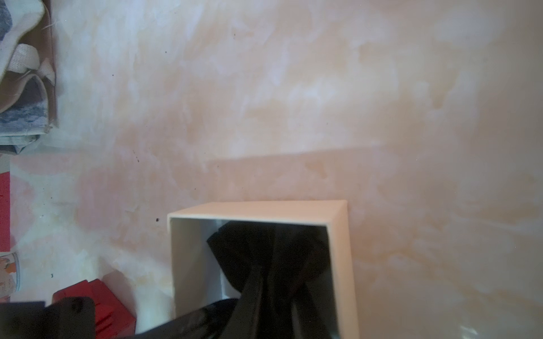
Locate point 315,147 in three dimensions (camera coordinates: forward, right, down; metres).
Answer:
(0.095, 0.022, -0.008)

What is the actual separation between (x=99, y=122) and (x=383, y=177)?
0.900 feet

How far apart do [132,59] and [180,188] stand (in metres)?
0.127

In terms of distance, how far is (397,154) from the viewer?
79 mm

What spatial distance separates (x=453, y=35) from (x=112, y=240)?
0.946 feet

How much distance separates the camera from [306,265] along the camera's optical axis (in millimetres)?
83

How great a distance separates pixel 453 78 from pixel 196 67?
0.468 ft

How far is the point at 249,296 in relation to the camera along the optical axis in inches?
2.84

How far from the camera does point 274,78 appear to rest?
10.6 cm

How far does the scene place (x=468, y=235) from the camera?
0.069m

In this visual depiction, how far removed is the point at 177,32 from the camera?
0.477ft

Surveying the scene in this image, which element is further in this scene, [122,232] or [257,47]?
[122,232]

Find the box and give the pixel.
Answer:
(342, 249)

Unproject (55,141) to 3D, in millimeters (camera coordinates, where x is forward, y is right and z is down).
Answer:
(275, -314, -30)

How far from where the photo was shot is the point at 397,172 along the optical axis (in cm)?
7.9

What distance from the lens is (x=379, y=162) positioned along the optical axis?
0.270 ft

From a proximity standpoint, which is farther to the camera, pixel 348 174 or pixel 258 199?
pixel 258 199

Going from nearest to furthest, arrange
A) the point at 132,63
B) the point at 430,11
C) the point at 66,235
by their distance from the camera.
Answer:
the point at 430,11 < the point at 132,63 < the point at 66,235
